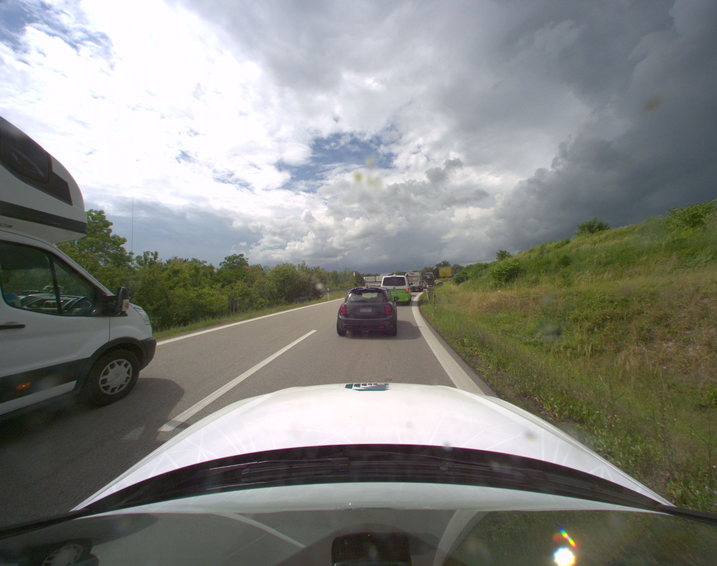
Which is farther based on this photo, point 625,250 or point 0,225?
point 625,250

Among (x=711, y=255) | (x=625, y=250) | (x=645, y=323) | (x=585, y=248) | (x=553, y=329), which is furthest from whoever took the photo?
(x=585, y=248)

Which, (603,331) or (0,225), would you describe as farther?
(603,331)

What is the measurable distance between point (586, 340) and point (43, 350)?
9.91m

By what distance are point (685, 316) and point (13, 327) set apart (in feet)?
34.0

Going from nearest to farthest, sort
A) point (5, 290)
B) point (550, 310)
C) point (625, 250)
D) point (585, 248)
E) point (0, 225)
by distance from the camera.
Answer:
point (0, 225), point (5, 290), point (550, 310), point (625, 250), point (585, 248)

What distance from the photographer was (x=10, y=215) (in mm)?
2551

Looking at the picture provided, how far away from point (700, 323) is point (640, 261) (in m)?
11.1

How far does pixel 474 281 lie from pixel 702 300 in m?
29.1

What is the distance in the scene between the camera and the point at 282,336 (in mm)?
7861

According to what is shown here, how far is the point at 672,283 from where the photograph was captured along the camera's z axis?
641 centimetres

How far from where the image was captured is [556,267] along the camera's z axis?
62.7ft

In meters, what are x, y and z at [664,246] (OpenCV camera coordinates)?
(14.88, -1.72, 13.26)

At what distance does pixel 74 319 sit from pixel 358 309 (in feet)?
18.0

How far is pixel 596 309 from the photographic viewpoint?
296 inches

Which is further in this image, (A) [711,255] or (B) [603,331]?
(A) [711,255]

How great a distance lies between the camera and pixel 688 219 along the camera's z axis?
16570 millimetres

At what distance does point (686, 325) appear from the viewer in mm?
5446

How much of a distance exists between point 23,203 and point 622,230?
110 ft

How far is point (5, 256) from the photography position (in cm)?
252

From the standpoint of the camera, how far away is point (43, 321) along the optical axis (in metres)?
2.80

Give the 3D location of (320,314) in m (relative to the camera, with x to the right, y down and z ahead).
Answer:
(-2.15, 1.61, 13.38)

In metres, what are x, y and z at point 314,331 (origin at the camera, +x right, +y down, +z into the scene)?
(-1.56, 1.58, 8.61)
